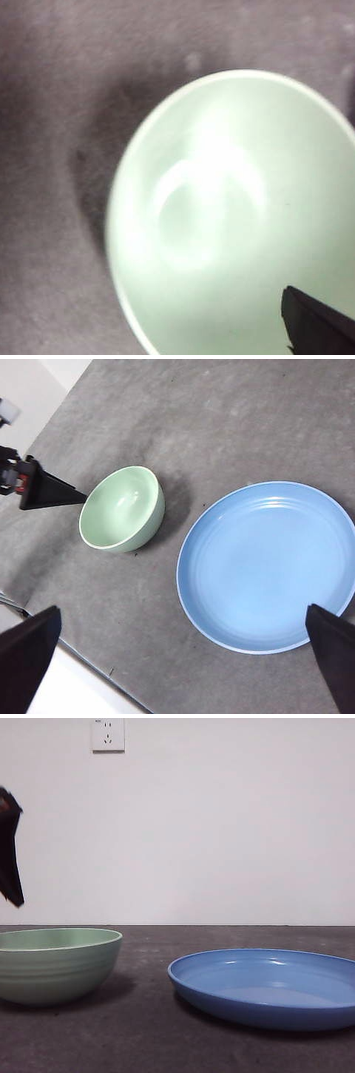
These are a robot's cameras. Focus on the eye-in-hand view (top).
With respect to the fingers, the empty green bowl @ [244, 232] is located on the right.
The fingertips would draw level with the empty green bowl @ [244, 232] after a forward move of 9 centimeters.
